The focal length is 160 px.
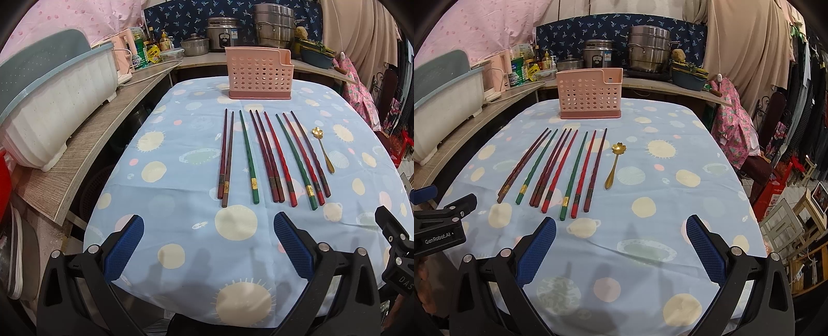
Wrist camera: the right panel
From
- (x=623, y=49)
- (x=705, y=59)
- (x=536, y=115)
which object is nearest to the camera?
(x=536, y=115)

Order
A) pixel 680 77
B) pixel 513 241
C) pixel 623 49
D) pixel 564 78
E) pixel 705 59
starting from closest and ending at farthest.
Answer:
pixel 513 241
pixel 564 78
pixel 680 77
pixel 705 59
pixel 623 49

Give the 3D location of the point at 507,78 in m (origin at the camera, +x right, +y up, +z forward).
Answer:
(-0.648, 0.540, 0.613)

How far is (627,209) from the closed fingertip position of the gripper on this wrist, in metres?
0.098

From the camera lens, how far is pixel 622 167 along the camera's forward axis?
0.293 meters

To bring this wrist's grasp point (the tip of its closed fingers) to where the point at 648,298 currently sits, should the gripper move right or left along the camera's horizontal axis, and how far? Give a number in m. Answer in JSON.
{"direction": "right", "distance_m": 0.028}

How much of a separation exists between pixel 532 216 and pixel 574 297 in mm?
133

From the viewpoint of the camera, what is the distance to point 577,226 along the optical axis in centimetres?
20.2

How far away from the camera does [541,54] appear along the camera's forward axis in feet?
2.885

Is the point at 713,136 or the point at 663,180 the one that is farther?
the point at 713,136

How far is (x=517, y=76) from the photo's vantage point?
0.704 m

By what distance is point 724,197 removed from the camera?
242mm

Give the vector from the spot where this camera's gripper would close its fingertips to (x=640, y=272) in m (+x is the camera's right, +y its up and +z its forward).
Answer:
(0.020, -0.078, 0.031)

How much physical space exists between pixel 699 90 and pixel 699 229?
0.996 metres

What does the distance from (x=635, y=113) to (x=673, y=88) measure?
1.429ft

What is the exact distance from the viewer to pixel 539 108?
533mm

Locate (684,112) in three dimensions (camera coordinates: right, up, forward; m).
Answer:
(0.229, 0.223, 0.529)

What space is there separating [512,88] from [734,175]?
104.4 centimetres

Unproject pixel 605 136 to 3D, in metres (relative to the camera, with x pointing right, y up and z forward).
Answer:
(-0.039, 0.087, 0.365)

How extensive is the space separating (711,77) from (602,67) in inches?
33.78

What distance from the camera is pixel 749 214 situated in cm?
21.3

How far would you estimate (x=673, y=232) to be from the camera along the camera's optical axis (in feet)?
0.650

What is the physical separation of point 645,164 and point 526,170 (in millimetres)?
235

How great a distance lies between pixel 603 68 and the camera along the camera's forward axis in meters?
0.400

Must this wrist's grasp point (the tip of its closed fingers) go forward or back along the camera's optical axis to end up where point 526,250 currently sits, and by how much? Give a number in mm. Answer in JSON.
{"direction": "back", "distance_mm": 62}

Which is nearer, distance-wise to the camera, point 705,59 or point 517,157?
point 517,157

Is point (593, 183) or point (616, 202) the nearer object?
point (616, 202)
